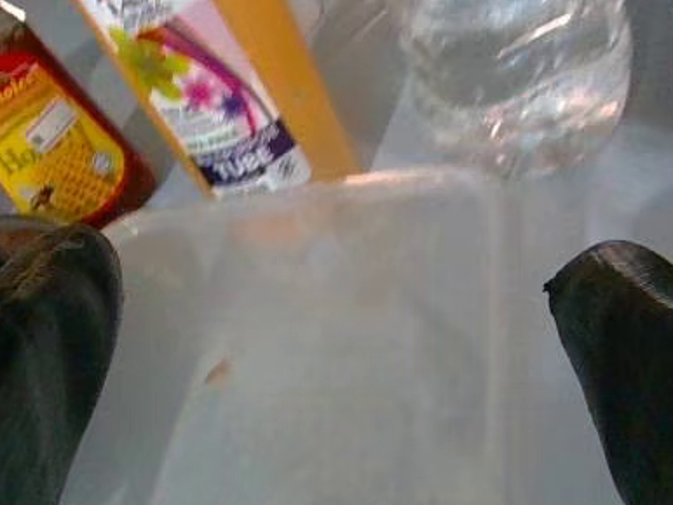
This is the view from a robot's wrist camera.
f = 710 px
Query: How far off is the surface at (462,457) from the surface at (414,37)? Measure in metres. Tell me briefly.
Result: 0.119 m
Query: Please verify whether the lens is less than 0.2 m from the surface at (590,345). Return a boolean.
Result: true
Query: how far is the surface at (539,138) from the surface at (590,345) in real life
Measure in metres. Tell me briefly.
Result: About 0.126 m.
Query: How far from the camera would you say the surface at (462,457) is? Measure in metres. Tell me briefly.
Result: About 0.164 m from the camera.
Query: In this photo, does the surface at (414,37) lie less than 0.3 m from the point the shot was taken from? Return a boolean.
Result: true
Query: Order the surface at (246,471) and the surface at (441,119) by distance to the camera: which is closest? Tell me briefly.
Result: That's the surface at (246,471).
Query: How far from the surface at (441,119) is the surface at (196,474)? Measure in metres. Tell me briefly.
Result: Roughly 0.129 m in a straight line.
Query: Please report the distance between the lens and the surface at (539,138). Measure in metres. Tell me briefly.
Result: The camera is 0.208 m from the surface at (539,138).
